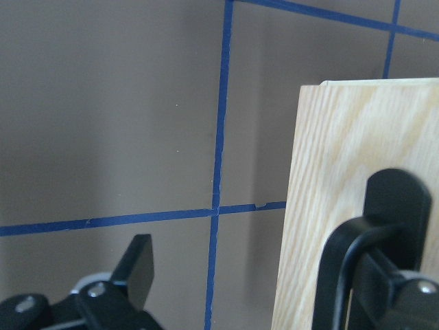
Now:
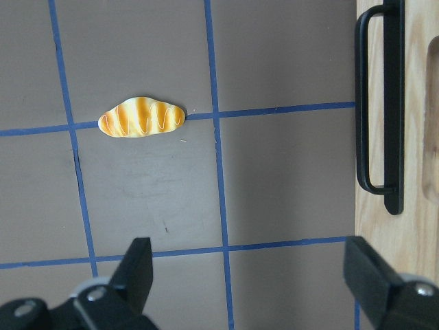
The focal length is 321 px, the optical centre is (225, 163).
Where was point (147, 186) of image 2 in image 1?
out of view
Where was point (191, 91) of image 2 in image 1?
out of view
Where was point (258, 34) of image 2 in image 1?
[56, 100]
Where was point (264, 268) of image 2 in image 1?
out of view
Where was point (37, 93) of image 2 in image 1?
out of view
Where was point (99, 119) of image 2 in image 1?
out of view
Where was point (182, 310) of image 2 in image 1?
out of view
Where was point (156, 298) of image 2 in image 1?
out of view
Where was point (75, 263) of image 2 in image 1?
out of view
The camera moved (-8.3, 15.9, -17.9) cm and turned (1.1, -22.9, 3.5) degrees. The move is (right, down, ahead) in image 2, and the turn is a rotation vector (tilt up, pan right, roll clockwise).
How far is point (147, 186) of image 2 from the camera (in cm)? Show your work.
Match in image 1: out of view, so can't triangulate
Estimated depth: about 55.2 cm
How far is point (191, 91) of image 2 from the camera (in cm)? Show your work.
Match in image 1: out of view, so can't triangulate
Estimated depth: about 52.3 cm
